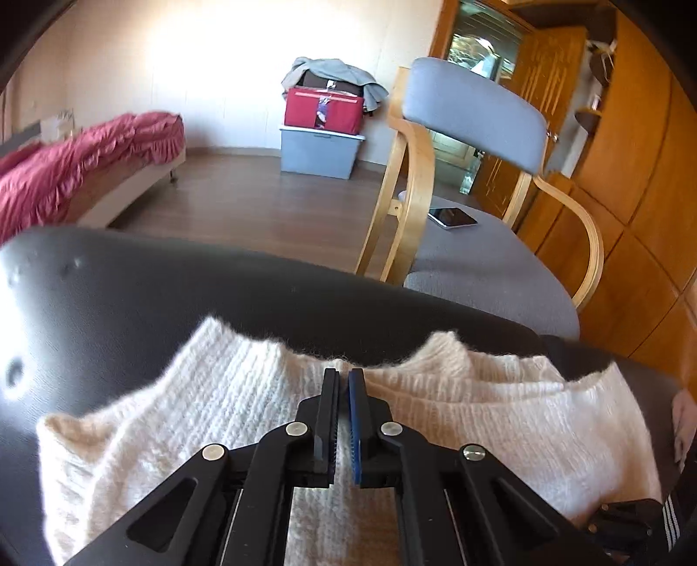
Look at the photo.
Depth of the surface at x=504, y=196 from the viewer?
That's 1.739 m.

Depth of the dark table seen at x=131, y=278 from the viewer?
That's 0.183 m.

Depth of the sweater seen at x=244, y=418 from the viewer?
That's 0.106 m.

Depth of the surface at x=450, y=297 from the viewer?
That's 0.385 m.

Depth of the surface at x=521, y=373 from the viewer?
That's 0.162 m.

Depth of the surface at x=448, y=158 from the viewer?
That's 2.748 m.

